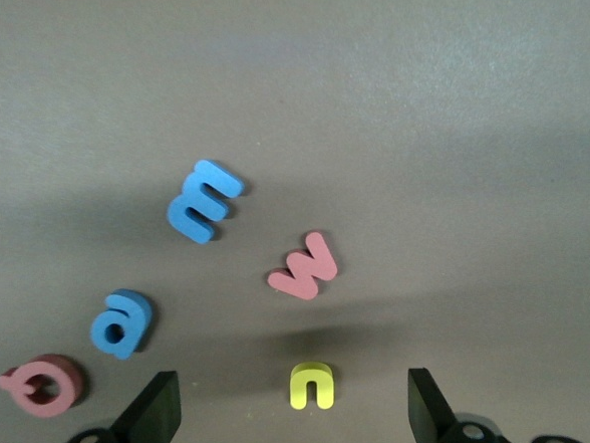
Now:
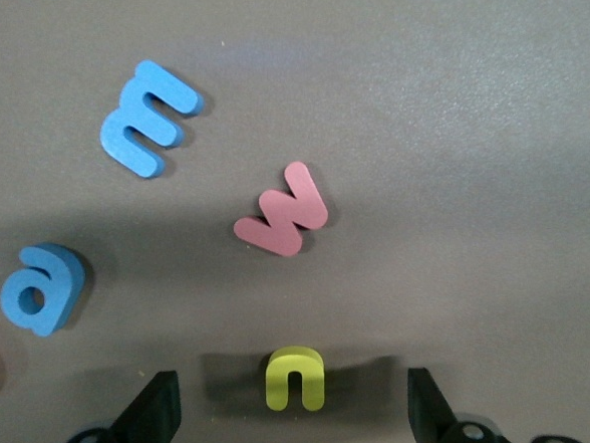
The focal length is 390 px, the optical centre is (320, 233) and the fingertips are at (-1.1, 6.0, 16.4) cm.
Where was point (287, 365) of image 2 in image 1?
[305, 377]
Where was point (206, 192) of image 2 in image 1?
[246, 251]
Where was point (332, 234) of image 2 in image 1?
[341, 280]
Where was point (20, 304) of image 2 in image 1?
[105, 336]
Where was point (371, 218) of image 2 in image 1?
[369, 268]
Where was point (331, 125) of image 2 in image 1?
[340, 201]
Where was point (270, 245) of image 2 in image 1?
[294, 291]
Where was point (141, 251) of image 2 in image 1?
[197, 295]
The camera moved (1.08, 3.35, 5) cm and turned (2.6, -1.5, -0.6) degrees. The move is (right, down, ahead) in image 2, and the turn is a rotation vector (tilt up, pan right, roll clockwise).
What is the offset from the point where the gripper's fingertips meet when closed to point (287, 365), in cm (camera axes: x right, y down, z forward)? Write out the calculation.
In image 1: (305, 377)
Lens distortion: small
Corrected for the turn = (305, 377) rotated by (-2.6, 1.5, 0.6) degrees = (313, 397)
Disparity in y = 397 − 365 = 32 px
Pixels from centre = 397 − 233 = 164 px
Depth = (focal length × move down − pixels from centre × move ahead) ÷ disparity = (390 × 3.35 − 164 × 5) ÷ 32 = (1306.5 − 820) ÷ 32 = 486.5 ÷ 32 = 15.2 cm
Right of the camera = (x − centre x) × depth ÷ focal length = (287 − 320) × 15.2 ÷ 390 = -1.3 cm
Down from the camera = (y − centre y) × depth ÷ focal length = (365 − 233) × 15.2 ÷ 390 = 5.1 cm
From the fingertips = (right, down, depth) − fingertips = (-1.3, 5.1, 15.2) − (-1.1, 6.0, 16.4) = (-0.2, -0.9, -1.2) cm
Between the fingers? yes
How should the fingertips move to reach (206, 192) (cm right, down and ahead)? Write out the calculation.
In image 1: (246, 251)
Lens distortion: small
Corrected for the turn = (246, 251) rotated by (-2.6, 1.5, 0.6) degrees = (256, 268)
Disparity in y = 268 − 192 = 76 px
Pixels from centre = 268 − 233 = 35 px
Depth = (focal length × move down − pixels from centre × move ahead) ÷ disparity = (390 × 3.35 − 35 × 5) ÷ 76 = (1306.5 − 175) ÷ 76 = 1131.5 ÷ 76 = 14.9 cm
Right of the camera = (x − centre x) × depth ÷ focal length = (206 − 320) × 14.9 ÷ 390 = -4.4 cm
Down from the camera = (y − centre y) × depth ÷ focal length = (192 − 233) × 14.9 ÷ 390 = -1.6 cm
From the fingertips = (right, down, depth) − fingertips = (-4.4, -1.6, 14.9) − (-1.1, 6.0, 16.4) = (-3.3, -7.6, -1.5) cm
Between the fingers? no
